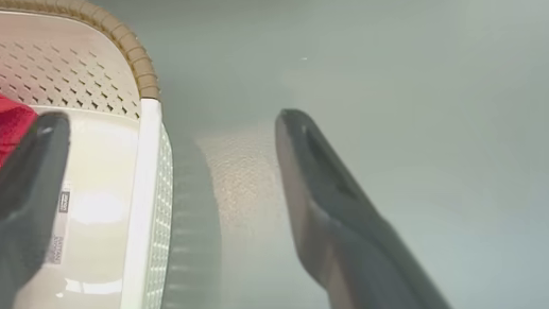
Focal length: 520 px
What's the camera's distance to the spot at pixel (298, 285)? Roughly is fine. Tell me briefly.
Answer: Maybe 36 centimeters.
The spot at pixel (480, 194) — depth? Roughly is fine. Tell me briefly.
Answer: Its depth is about 36 centimeters.
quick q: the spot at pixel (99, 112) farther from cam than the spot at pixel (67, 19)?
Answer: Yes.
